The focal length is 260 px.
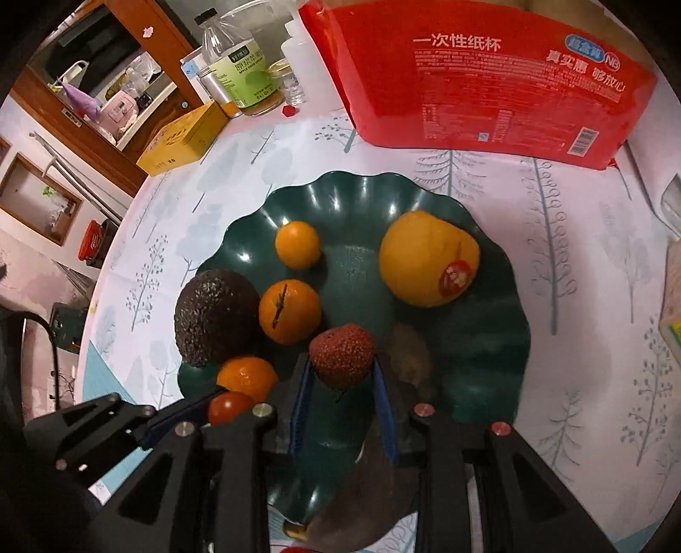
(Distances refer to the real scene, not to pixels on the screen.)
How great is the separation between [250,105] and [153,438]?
395mm

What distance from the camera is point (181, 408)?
0.104 metres

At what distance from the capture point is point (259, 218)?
197 mm

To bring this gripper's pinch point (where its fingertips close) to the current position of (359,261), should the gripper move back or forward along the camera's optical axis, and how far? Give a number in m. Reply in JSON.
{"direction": "forward", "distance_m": 0.049}

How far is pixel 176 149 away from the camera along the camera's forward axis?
296 millimetres

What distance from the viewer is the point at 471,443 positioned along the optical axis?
2.50 inches

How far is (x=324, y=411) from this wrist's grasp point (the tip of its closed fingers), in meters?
0.048

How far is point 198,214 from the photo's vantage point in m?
0.265

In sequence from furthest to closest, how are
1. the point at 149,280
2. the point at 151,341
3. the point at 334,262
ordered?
the point at 149,280 > the point at 151,341 > the point at 334,262

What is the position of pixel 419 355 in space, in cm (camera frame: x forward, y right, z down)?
(12.5, 4.0, 3.2)

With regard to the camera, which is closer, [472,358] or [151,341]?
[472,358]

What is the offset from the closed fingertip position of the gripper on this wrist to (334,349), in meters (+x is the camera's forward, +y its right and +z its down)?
(-0.018, -0.004, -0.012)

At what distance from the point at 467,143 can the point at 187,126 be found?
0.389m

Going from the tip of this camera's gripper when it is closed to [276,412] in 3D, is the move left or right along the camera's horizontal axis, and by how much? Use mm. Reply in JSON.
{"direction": "left", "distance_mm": 23}

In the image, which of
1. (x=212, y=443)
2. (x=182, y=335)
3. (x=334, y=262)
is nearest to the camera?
(x=212, y=443)

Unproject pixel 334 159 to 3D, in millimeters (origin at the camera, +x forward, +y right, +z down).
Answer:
(228, -7, -129)

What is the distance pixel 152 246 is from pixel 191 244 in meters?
0.095

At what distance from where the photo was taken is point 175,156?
31.3 cm

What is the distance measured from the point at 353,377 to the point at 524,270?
139 mm

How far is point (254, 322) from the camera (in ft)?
0.521

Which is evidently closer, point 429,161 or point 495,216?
point 495,216

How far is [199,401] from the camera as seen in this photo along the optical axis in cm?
11.5

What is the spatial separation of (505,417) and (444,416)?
6.7cm

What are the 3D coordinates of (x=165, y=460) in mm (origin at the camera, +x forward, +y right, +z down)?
(50, -51, 48)

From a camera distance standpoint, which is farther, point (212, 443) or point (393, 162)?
point (393, 162)

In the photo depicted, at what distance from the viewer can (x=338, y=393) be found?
155 millimetres

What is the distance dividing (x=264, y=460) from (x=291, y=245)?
0.135 metres
